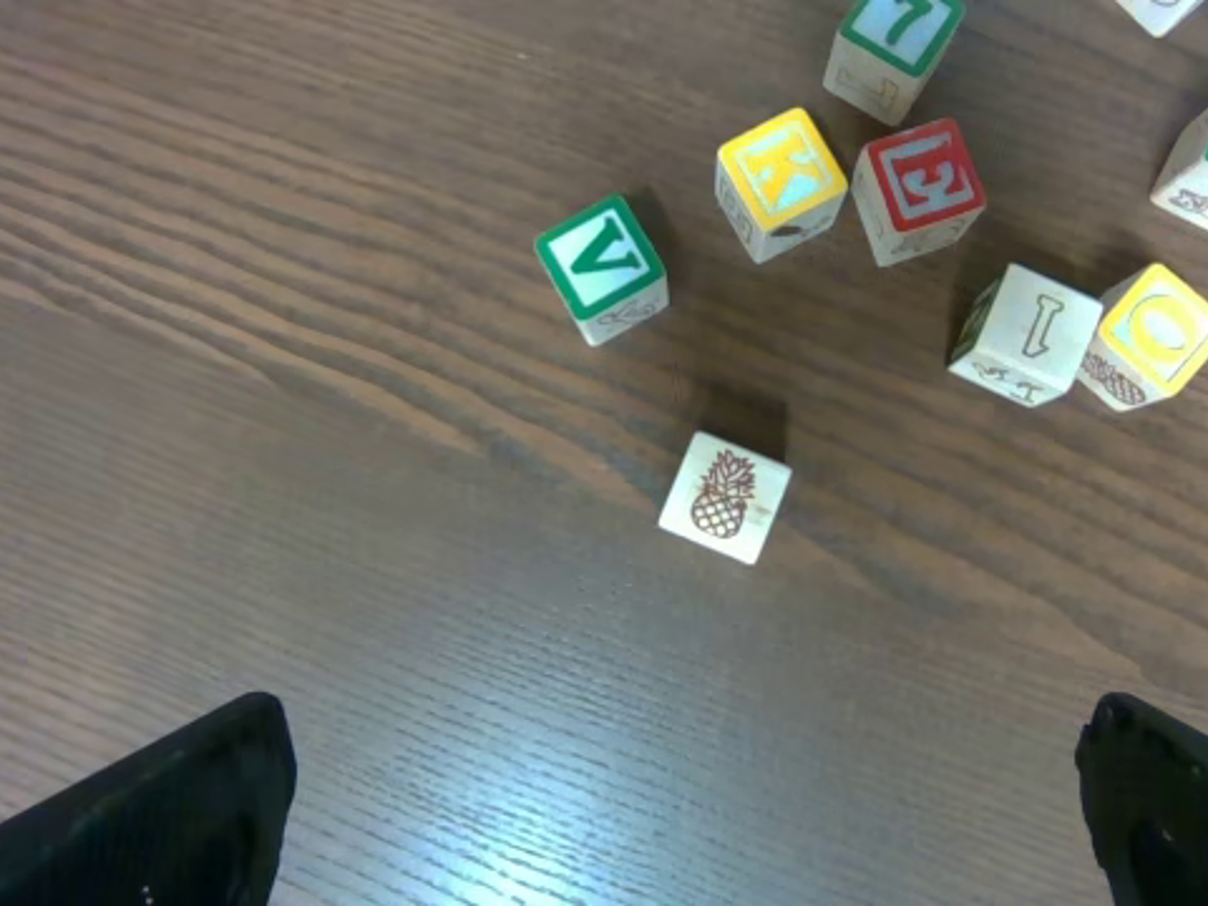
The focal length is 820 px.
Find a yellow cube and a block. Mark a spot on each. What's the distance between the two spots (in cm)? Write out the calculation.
Yellow cube: at (1161, 330), depth ~ 23.6 cm
Block: at (781, 179), depth ~ 24.2 cm
Gap across the image ~ 11.9 cm
Depth gap = 24.2 - 23.6 = 0.6 cm
Distance = sqrt(gap across the image**2 + depth gap**2) = sqrt(11.9**2 + 0.6**2) = 11.9 cm
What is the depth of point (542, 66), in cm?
28.1
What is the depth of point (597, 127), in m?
0.28
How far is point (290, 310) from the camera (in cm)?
27.3
